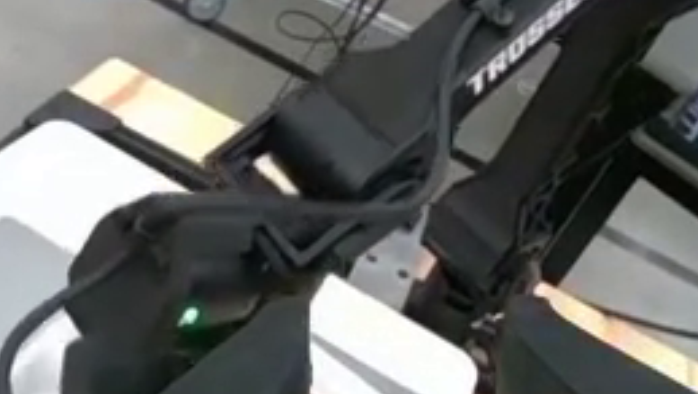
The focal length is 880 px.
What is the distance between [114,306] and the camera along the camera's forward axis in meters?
0.376

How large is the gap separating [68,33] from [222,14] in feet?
1.614

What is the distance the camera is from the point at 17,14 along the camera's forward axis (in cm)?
223.6

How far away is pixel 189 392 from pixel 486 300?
60.9 centimetres

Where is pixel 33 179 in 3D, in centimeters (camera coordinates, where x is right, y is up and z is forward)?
(-23.7, 1.3, 65.1)

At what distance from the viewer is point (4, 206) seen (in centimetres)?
64.3

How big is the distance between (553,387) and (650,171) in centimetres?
100.8

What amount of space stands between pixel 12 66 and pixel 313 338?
1.689 metres

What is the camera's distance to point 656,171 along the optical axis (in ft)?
3.377

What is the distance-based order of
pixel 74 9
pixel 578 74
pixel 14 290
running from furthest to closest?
1. pixel 74 9
2. pixel 14 290
3. pixel 578 74

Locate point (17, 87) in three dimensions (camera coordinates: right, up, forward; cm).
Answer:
(-78.3, 25.8, 203.8)

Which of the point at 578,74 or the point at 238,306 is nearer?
the point at 238,306

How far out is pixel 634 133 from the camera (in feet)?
3.333

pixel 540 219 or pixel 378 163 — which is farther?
pixel 540 219

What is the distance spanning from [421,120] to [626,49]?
0.192 metres

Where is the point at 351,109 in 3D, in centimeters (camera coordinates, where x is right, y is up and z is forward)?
(0.1, 4.1, 41.2)

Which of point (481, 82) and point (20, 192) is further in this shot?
point (20, 192)

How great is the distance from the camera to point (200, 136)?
81.1cm

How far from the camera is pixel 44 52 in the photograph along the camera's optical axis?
7.112 feet

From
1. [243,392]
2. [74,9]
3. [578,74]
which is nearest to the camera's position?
[243,392]

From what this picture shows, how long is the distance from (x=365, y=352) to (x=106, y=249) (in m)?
0.314

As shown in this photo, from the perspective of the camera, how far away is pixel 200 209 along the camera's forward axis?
14.42 inches

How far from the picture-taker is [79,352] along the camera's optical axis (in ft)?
1.343
